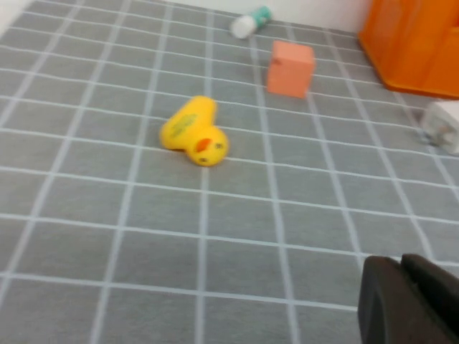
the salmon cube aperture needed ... 39 mm
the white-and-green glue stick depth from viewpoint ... 479 mm
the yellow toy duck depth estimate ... 288 mm
